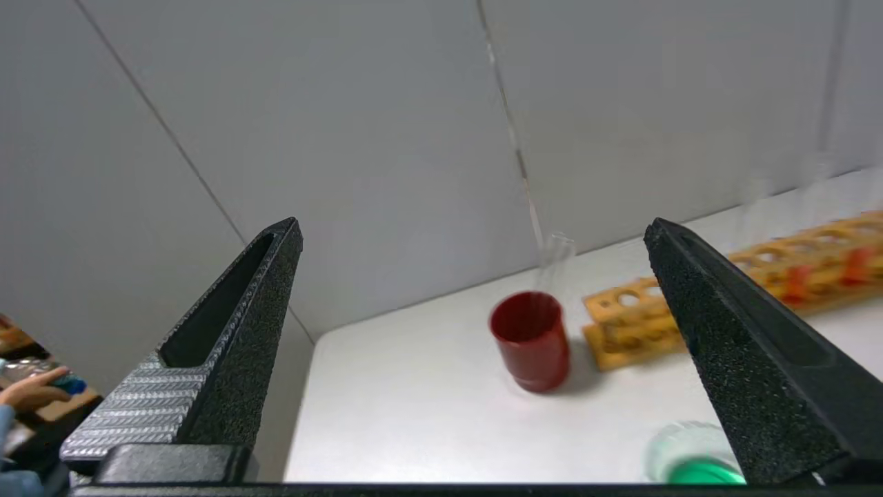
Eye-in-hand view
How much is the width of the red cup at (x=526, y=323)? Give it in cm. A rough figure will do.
Best guess: 7 cm.

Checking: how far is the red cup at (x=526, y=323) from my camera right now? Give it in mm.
535 mm or so.

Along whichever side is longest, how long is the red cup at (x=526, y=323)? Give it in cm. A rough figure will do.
About 11 cm.

